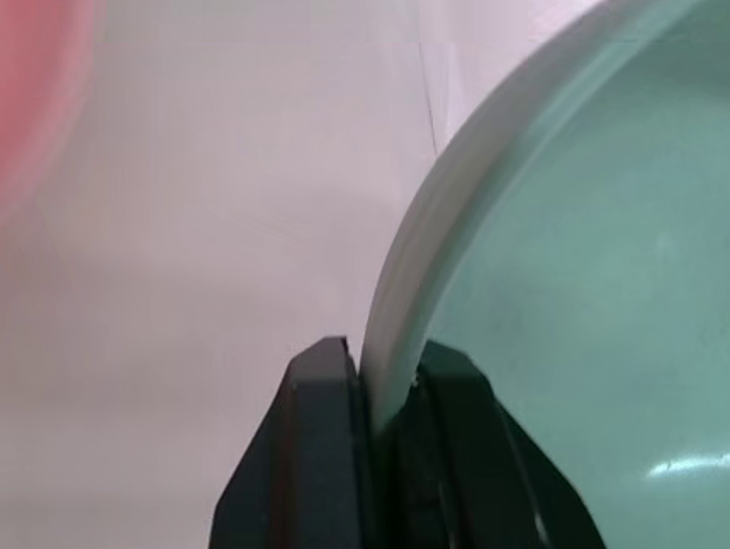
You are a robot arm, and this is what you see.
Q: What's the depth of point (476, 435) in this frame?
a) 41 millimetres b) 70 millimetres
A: b
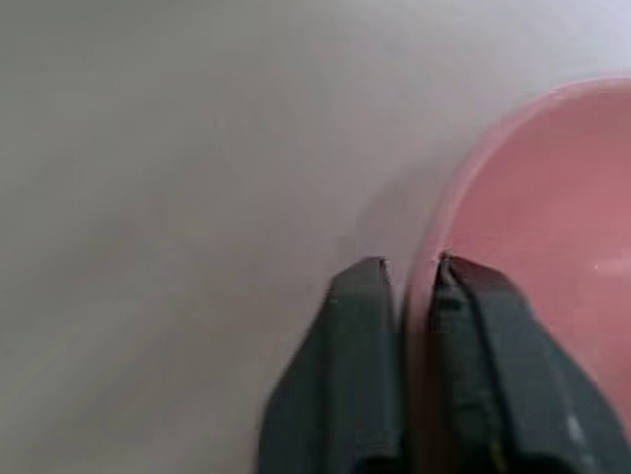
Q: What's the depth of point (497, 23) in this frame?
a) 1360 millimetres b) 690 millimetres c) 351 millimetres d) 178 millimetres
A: d
